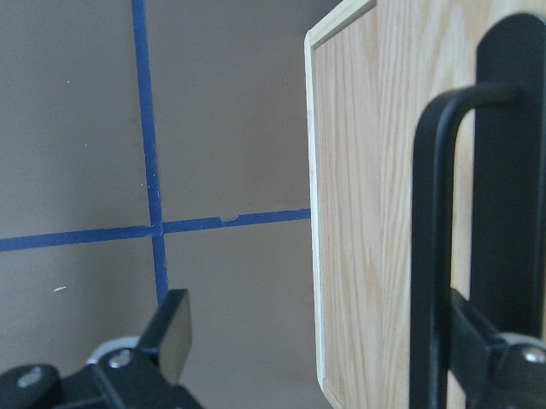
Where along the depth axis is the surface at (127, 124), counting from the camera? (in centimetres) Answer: 32.2 centimeters
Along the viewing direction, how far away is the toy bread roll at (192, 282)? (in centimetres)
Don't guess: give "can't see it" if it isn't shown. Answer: can't see it
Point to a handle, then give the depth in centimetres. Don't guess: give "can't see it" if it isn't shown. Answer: (433, 257), 12.7 centimeters
